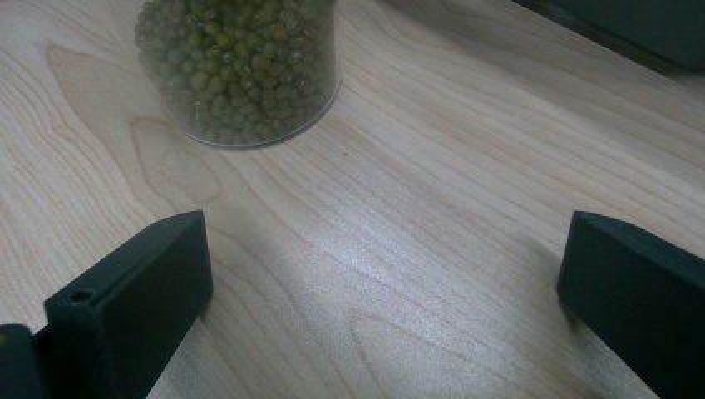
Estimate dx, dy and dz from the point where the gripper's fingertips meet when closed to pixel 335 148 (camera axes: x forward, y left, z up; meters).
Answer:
(0.003, 0.014, 0.025)

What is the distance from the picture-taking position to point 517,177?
10.9 centimetres

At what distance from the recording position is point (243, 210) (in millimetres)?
106

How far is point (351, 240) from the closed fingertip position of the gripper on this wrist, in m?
0.015

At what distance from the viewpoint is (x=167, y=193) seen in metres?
0.109

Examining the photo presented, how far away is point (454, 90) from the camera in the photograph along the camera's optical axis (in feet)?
0.411

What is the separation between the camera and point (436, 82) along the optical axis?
12.7 centimetres

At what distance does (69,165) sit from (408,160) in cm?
10.9

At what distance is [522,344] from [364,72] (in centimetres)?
9.9

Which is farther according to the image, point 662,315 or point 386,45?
point 386,45

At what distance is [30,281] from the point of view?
0.321 ft

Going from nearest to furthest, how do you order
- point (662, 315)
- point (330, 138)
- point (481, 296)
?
point (662, 315) < point (481, 296) < point (330, 138)

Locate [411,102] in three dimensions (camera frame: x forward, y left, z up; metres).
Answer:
(0.123, -0.021, 0.034)

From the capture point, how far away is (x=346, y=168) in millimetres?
112

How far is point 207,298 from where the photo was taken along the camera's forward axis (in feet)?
0.289

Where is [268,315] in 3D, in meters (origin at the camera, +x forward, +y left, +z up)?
(0.092, 0.021, -0.029)

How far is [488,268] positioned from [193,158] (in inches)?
3.71

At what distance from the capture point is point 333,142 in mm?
116

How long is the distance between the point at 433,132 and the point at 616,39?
0.275ft

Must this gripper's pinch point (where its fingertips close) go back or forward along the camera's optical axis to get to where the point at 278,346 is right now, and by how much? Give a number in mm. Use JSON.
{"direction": "back", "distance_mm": 24}

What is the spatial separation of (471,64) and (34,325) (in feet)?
0.502

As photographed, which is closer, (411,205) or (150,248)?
(150,248)

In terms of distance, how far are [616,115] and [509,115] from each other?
35 millimetres

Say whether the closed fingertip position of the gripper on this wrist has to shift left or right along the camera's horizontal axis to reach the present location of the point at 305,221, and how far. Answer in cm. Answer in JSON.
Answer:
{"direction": "left", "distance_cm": 2.2}

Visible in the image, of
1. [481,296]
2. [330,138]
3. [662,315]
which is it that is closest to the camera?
[662,315]

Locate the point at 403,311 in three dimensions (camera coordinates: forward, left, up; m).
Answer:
(0.092, -0.013, -0.028)

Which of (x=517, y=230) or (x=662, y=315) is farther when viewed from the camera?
(x=517, y=230)
